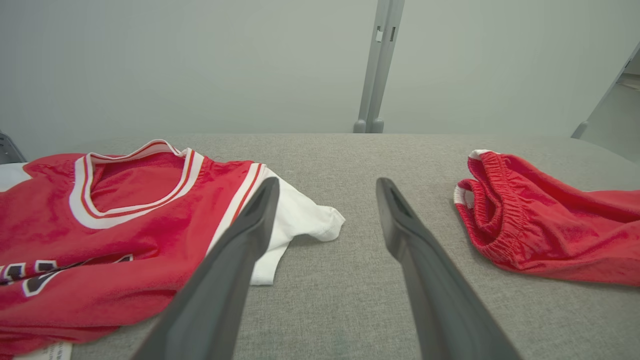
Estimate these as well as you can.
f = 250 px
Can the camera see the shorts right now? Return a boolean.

True

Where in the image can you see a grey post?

(375, 65)

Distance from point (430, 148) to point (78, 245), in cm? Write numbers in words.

Forty-one centimetres

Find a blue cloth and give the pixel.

Not visible

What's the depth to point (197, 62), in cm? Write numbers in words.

Fifty-four centimetres

